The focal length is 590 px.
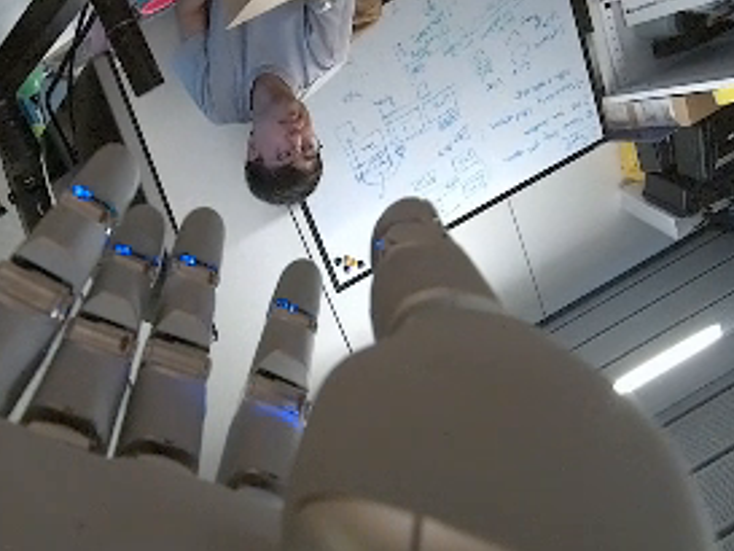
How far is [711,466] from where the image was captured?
1.84 meters

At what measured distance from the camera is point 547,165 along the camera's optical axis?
2.42 m

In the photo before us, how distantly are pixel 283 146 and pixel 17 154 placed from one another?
88.5 cm

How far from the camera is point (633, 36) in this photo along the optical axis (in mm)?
2438

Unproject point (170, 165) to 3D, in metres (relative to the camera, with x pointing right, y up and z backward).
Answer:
(-0.762, 0.390, -2.223)

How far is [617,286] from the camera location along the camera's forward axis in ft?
9.45

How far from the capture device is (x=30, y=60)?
656 millimetres

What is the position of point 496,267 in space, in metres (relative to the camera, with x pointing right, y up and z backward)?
(0.532, 0.023, -2.719)

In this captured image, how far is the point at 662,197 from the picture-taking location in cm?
260.6

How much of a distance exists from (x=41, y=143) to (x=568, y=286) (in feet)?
8.08

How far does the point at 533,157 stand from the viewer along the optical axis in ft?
7.84

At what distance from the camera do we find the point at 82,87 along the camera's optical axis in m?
0.75

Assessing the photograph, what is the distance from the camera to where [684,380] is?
2.13m

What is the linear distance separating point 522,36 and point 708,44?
25.14 inches

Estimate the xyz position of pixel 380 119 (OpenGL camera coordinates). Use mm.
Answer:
(28, 499, -2167)

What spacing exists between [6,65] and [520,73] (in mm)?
1953
